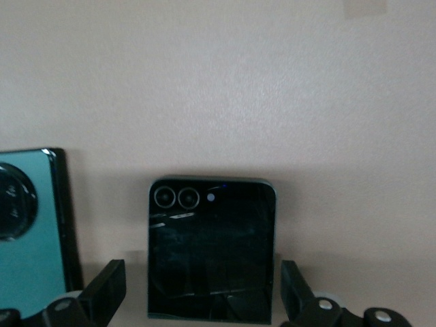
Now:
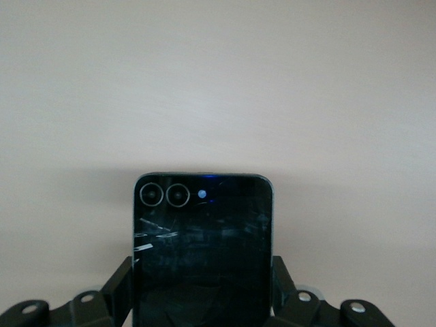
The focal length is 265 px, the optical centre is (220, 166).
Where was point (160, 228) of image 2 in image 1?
moved
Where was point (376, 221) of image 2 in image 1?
out of view
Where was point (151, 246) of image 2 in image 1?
moved
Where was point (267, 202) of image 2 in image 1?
moved
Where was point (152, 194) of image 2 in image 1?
moved
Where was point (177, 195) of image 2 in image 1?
moved
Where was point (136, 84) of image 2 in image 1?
out of view
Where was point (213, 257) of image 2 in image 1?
moved
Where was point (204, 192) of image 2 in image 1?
moved
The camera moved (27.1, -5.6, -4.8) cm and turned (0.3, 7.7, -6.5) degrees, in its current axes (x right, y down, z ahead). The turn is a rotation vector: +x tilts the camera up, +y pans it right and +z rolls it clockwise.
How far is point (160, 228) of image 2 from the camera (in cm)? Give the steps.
Match in image 1: it moved, so can't triangulate
Depth ≈ 12.5 cm
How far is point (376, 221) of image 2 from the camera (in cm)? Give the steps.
Match in image 1: out of view, so can't triangulate
Depth ≈ 23.5 cm
